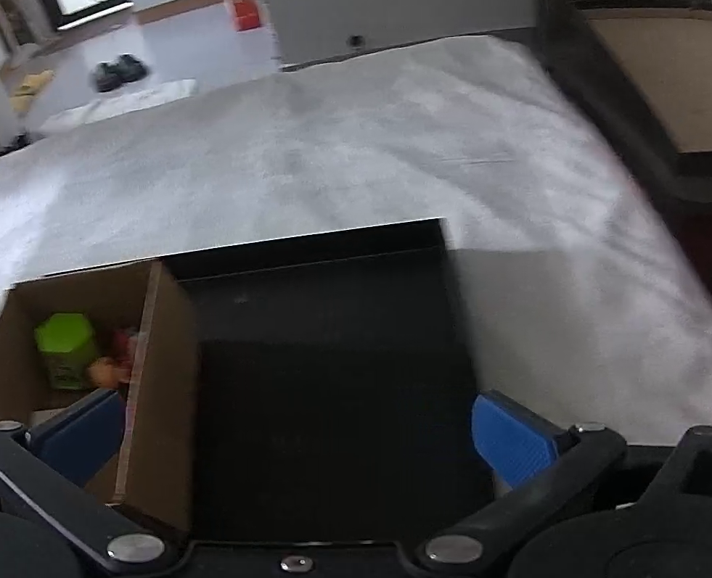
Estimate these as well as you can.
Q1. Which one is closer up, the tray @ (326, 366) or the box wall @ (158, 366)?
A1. The box wall

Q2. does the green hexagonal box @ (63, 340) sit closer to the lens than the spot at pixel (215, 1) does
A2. Yes

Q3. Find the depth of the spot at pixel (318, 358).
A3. 42.9 centimeters

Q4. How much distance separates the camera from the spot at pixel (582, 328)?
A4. 40.7 centimeters

